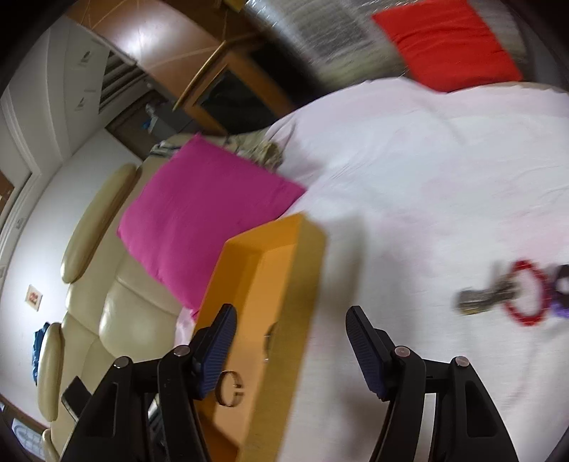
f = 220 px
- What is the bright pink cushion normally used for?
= It is normally used for resting or leaning on comfortably.
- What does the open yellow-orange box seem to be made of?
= It seems to be made of cardboard.
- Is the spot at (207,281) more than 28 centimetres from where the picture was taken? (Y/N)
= Y.
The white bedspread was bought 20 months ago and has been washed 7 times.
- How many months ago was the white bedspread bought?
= The white bedspread was bought 20 months ago.
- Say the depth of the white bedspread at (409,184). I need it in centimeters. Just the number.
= 27.3
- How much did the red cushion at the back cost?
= Can't tell from the photo.
